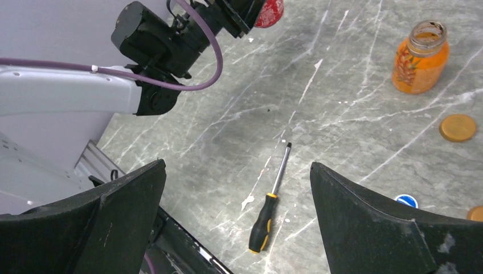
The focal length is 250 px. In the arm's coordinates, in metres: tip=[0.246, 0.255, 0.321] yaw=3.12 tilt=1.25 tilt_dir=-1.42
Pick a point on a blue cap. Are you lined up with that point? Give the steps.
Blue cap: at (408, 198)
Where the gripper would land if it went straight down: (329, 202)
Error right in the picture ≈ 0.112 m
Error up in the picture ≈ 0.000 m
Picture right, in the arm's axes = (cos(yaw), sin(yaw)) = (cos(3.12), sin(3.12)) = (-1.000, 0.022)
Picture up, in the arm's axes = (-sin(yaw), cos(yaw)) = (-0.022, -1.000)
Move = error right × picture right + error up × picture up = 0.112 × (-1.000, 0.022) + 0.000 × (-0.022, -1.000) = (-0.112, 0.002) m
Goal = tip + move = (0.246, 0.255) + (-0.112, 0.002) = (0.134, 0.257) m
Distance to move = √((-0.112)² + 0.002²) = 0.112 m
Lined up (within 0.02 m)? 0.112 ≥ 0.02, so no
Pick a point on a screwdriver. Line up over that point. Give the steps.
Screwdriver: at (260, 229)
Where the gripper would land if it went straight down: (329, 202)
Error right in the picture ≈ -0.111 m
Error up in the picture ≈ -0.042 m
Picture right, in the arm's axes = (cos(yaw), sin(yaw)) = (cos(3.12), sin(3.12)) = (-1.000, 0.022)
Picture up, in the arm's axes = (-sin(yaw), cos(yaw)) = (-0.022, -1.000)
Move = error right × picture right + error up × picture up = -0.111 × (-1.000, 0.022) + (-0.042) × (-0.022, -1.000) = (0.112, 0.040) m
Goal = tip + move = (0.246, 0.255) + (0.112, 0.040) = (0.358, 0.295) m
Distance to move = √(0.112² + 0.040²) = 0.119 m
Lined up before the move (within 0.02 m)? 0.119 ≥ 0.02, so no
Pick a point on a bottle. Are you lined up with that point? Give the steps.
Bottle: at (423, 49)
Where the gripper would land if it went straight down: (329, 202)
Error right in the picture ≈ 0.153 m
Error up in the picture ≈ 0.171 m
Picture right, in the arm's axes = (cos(yaw), sin(yaw)) = (cos(3.12), sin(3.12)) = (-1.000, 0.022)
Picture up, in the arm's axes = (-sin(yaw), cos(yaw)) = (-0.022, -1.000)
Move = error right × picture right + error up × picture up = 0.153 × (-1.000, 0.022) + 0.171 × (-0.022, -1.000) = (-0.157, -0.168) m
Goal = tip + move = (0.246, 0.255) + (-0.157, -0.168) = (0.089, 0.087) m
Distance to move = √((-0.157)² + (-0.168)²) = 0.230 m
Lined up (within 0.02 m)? 0.230 ≥ 0.02, so no
